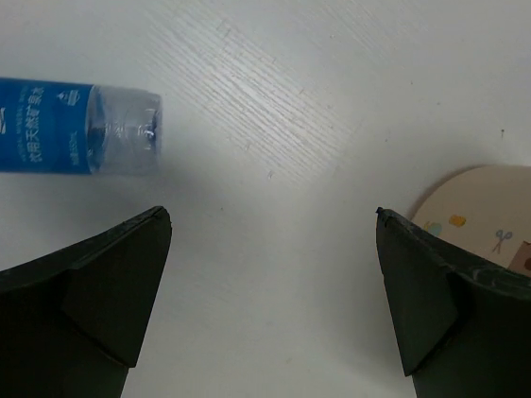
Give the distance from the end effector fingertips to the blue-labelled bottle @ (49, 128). 16.7 centimeters.
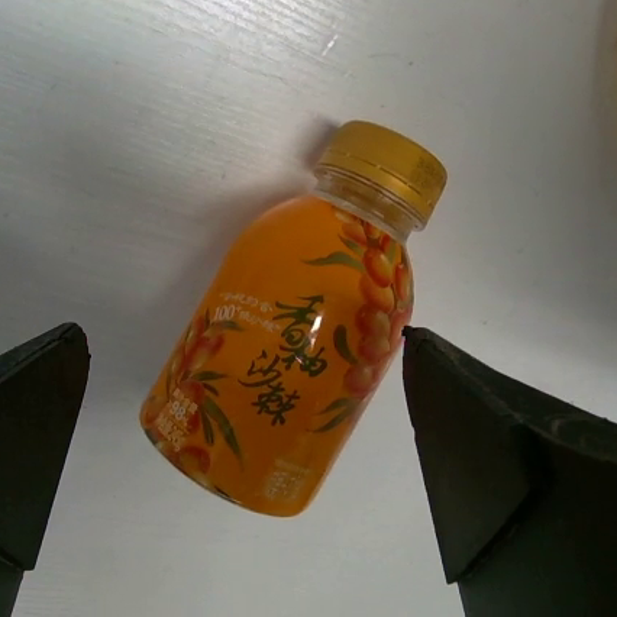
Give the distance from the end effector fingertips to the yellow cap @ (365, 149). 6.8 centimeters.
